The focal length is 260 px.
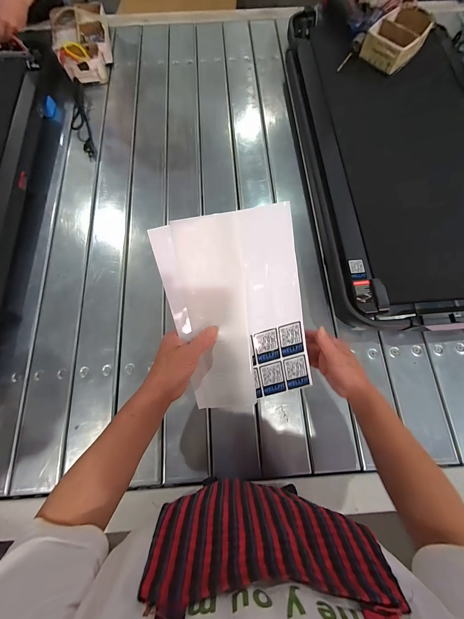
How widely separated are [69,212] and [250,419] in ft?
2.41

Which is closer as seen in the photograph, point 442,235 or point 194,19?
point 442,235

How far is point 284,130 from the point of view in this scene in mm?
825

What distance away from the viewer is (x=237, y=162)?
0.78m

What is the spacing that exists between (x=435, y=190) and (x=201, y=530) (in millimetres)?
944

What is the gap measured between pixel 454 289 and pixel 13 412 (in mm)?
1118

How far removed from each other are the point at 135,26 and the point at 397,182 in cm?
115.7

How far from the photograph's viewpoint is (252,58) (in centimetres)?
93.9

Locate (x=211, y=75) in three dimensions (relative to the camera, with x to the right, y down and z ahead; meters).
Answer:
(-0.074, -0.835, 0.916)

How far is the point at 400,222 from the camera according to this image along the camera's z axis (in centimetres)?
82.3

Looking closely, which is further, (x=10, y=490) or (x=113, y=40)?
(x=113, y=40)

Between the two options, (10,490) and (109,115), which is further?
(109,115)

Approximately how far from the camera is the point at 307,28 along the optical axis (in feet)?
2.79

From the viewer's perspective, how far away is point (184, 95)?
2.900ft

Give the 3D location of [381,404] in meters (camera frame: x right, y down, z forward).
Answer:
(0.208, 0.132, 0.357)

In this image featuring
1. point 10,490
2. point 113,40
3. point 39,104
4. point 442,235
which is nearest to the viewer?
point 10,490

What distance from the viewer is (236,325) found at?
13.53 inches

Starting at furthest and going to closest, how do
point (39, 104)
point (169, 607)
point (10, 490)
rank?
point (39, 104), point (10, 490), point (169, 607)

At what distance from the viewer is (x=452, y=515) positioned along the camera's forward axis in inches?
11.77

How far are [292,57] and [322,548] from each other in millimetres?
1200

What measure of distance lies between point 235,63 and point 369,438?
1.23 metres

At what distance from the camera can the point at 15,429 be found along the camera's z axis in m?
0.55

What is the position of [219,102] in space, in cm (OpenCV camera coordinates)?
(-4.3, -70.3, 87.1)
